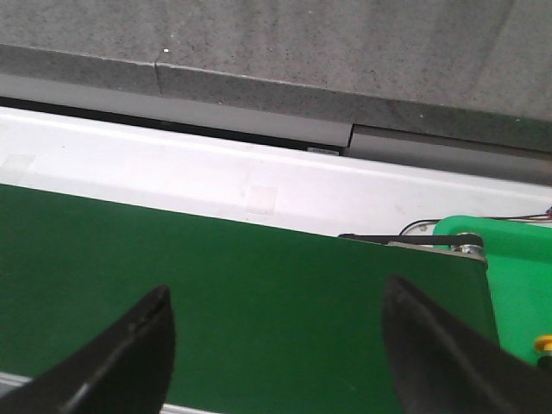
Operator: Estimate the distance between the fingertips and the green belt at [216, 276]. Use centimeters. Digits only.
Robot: 20.6
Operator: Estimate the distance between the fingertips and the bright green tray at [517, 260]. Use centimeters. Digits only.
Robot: 38.2
